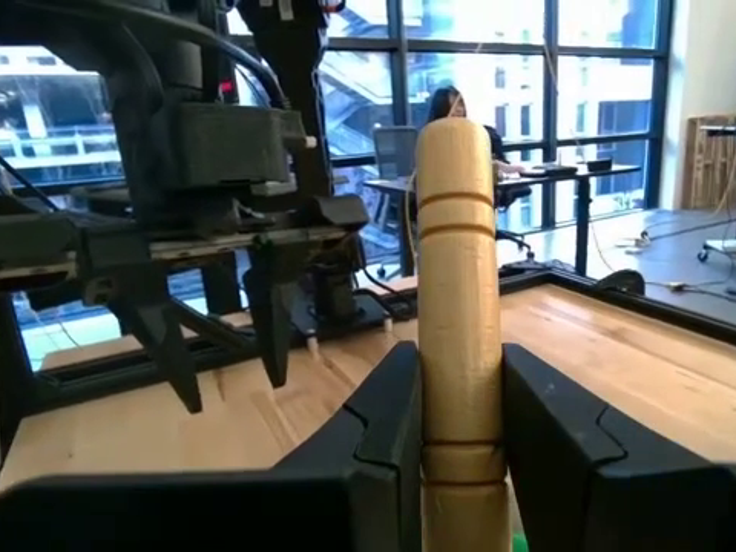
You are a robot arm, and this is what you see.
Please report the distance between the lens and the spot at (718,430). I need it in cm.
40.3cm
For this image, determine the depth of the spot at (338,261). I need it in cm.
66.1cm
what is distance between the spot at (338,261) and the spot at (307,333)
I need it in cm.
10.1cm
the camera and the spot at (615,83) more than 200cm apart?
yes
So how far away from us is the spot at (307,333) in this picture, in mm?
650mm
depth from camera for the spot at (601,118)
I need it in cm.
470.4cm
